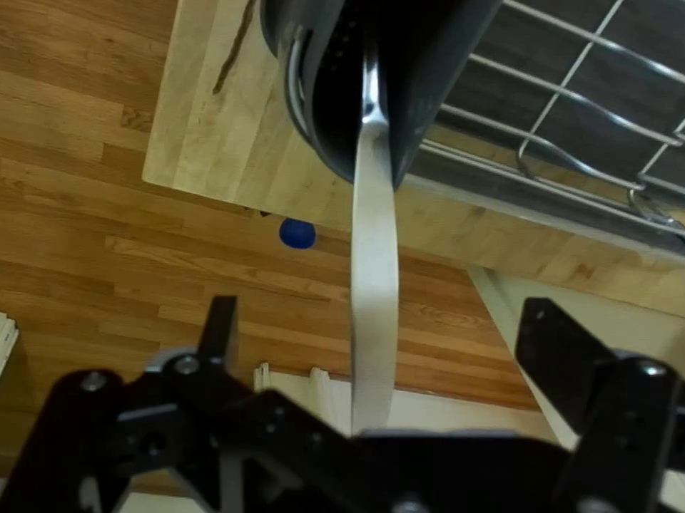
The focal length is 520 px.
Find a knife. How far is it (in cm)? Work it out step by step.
Position in the image: (375, 250)
Opposite edges: (351, 248), (397, 248)
Apparent size = 397 - 351 = 46 px
True size ≈ 1.9 cm
Depth = focal length · true size / apparent size = 520 · 1.9 / 46 = 21.5 cm
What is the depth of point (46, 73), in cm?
122.9
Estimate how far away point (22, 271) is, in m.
1.590
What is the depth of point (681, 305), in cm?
49.9
